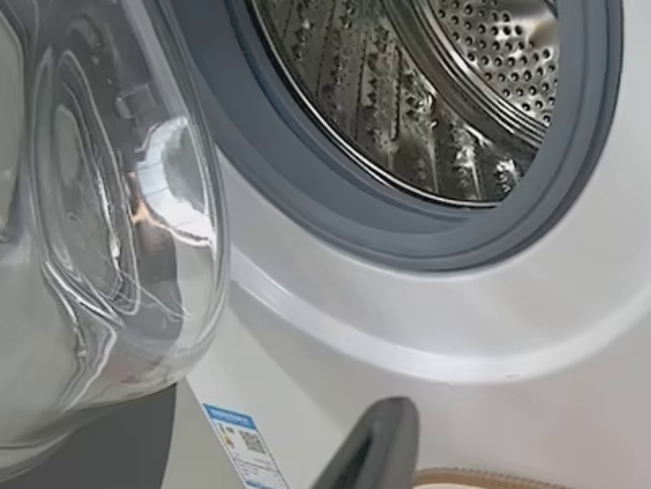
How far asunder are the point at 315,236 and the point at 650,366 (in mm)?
268

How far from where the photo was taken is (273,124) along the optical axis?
643mm

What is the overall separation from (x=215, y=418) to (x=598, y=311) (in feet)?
1.51

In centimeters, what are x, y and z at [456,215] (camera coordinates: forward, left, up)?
(57.5, -9.1, 2.1)

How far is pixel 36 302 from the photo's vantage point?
1.226 ft

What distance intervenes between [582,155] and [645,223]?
51 mm

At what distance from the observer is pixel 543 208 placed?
463mm

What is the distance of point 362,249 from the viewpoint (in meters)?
0.58

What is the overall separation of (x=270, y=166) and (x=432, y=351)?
0.575 ft

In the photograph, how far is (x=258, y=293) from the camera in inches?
26.07

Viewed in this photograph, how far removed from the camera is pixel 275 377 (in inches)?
27.79

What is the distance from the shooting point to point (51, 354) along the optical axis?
375 millimetres

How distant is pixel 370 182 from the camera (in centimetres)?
65.2

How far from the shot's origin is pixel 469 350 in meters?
0.56

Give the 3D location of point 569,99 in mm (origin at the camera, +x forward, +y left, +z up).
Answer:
(418, -126, 77)

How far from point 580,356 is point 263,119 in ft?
0.99

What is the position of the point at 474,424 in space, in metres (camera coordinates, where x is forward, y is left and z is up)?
(0.571, -0.105, -0.132)
